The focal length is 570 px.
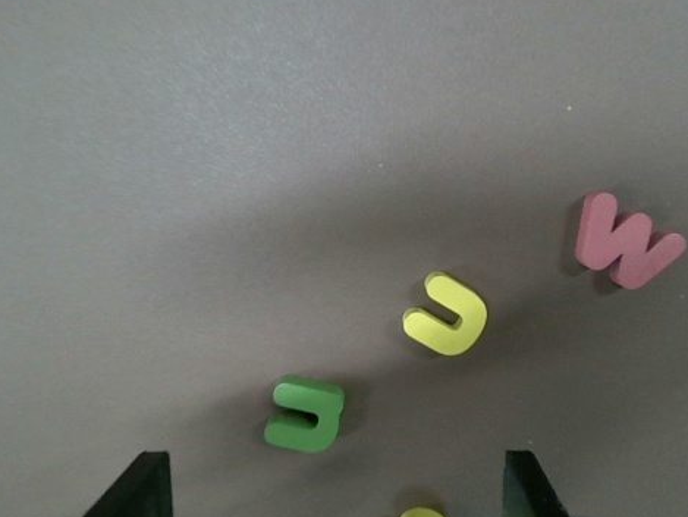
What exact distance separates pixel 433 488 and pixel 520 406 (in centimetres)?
4.3

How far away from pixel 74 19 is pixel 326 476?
173mm

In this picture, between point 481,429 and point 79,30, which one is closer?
point 79,30

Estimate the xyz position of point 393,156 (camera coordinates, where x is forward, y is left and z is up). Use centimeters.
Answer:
(18.4, -1.6, 3.3)

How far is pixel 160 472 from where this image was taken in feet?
0.481

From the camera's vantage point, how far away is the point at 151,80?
18.2 cm

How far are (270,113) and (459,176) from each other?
6.5cm

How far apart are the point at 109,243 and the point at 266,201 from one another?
54 millimetres

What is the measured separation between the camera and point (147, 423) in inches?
7.98

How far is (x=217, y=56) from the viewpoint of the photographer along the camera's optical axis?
0.180m

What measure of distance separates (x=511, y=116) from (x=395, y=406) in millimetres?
106

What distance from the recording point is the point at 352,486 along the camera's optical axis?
206 millimetres

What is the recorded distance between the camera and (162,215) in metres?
0.189

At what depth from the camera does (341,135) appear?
0.602 ft

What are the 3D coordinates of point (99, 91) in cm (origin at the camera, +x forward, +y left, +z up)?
(18.3, 7.7, 5.3)

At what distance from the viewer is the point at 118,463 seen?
20.5 cm

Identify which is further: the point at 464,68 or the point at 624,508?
the point at 624,508

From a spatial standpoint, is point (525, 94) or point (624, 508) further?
point (624, 508)

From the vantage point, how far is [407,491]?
0.206 metres

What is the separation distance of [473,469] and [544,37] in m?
0.150

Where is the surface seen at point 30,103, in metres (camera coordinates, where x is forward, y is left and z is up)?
(0.184, 0.099, 0.049)
